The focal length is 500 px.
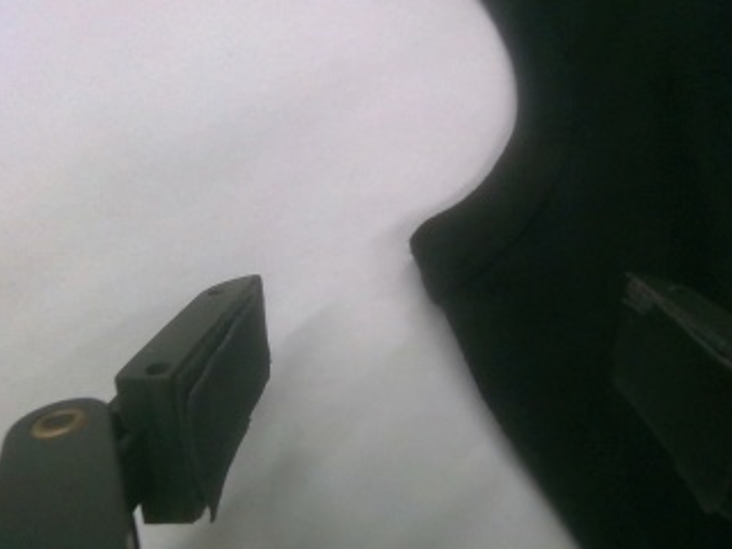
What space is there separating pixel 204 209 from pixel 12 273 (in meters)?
0.046

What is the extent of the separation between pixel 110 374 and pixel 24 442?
0.057 metres

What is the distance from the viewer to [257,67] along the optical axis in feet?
0.516

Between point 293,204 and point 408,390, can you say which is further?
point 293,204

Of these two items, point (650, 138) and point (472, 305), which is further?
point (650, 138)

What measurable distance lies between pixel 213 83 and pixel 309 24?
0.041m

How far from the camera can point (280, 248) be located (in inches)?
5.09

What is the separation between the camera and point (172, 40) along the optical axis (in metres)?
0.159

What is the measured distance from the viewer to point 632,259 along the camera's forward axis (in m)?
0.147

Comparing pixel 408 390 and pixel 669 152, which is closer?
pixel 408 390

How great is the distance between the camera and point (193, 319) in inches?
3.07

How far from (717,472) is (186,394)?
7.2 cm

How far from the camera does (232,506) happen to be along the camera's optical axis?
0.103 meters

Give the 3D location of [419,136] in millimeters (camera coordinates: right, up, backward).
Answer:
(17, 42, -150)

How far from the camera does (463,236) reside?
13.8 centimetres

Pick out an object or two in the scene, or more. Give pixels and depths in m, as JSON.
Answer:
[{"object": "black cloth", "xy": [682, 172], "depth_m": 0.159}]

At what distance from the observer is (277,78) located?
156 millimetres

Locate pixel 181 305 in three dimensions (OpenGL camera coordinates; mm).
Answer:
(-44, -7, -120)
